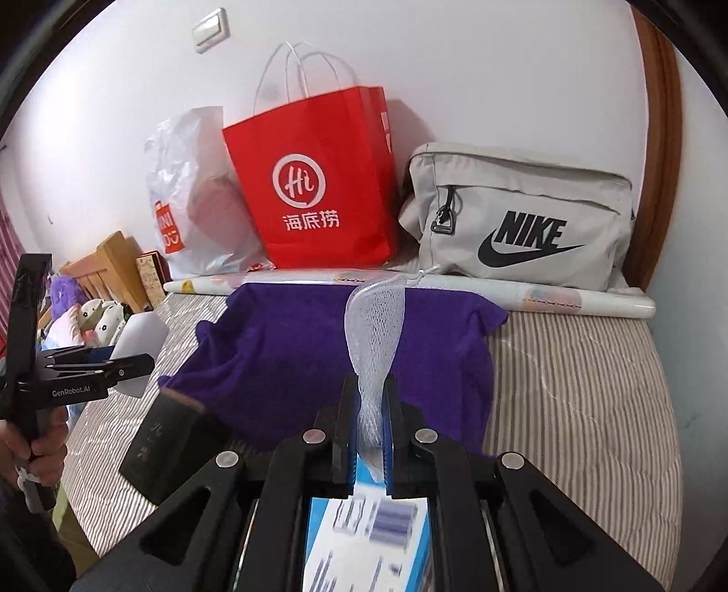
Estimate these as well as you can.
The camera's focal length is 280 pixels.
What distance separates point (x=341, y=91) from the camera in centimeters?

Approximately 26.8 centimeters.

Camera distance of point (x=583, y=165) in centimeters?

Approximately 24.4 centimeters.

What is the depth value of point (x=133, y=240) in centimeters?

Approximately 71.7 centimeters.

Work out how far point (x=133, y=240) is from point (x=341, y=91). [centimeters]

Approximately 93.2 centimeters.

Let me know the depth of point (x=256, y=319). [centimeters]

Approximately 38.1 centimeters.

